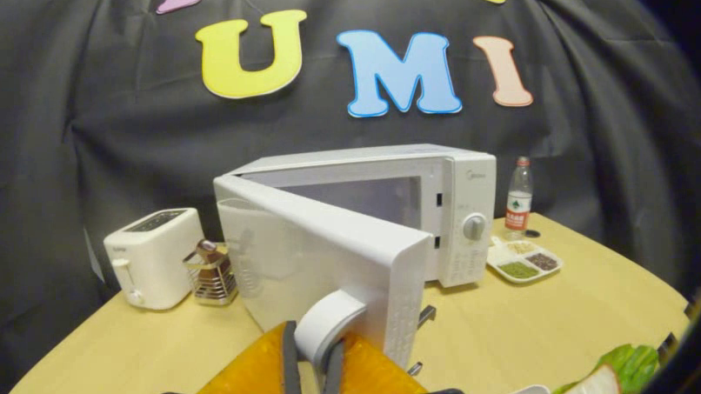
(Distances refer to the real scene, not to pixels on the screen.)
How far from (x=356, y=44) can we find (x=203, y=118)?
1.649ft

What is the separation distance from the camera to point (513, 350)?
279 millimetres

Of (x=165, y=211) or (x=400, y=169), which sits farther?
(x=165, y=211)

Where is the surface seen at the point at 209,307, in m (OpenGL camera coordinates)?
(-0.261, -0.241, -0.440)

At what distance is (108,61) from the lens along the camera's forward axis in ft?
1.837

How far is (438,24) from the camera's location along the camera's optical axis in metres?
0.725

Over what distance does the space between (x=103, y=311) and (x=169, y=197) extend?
426 mm

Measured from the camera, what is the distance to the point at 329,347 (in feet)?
0.362

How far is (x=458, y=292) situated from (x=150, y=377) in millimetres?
524

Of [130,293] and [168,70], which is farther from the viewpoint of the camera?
[168,70]

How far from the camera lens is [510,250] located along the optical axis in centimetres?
56.6

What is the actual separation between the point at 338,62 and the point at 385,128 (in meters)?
0.256

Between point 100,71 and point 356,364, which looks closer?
point 356,364

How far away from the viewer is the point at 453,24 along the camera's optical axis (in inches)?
28.69

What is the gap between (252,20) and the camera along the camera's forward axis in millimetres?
656

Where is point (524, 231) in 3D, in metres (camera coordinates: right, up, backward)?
(0.475, -0.101, -0.640)

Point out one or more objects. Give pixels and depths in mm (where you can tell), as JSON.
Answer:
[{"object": "clear plastic bottle", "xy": [518, 197]}, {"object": "white toaster", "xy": [154, 257], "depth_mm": 387}, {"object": "light wooden table", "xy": [532, 317]}, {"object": "white divided dish", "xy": [524, 261], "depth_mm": 509}, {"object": "small metal wire holder", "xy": [210, 274]}, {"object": "white microwave oven", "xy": [445, 213], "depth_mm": 423}]

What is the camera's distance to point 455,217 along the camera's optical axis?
0.411 m
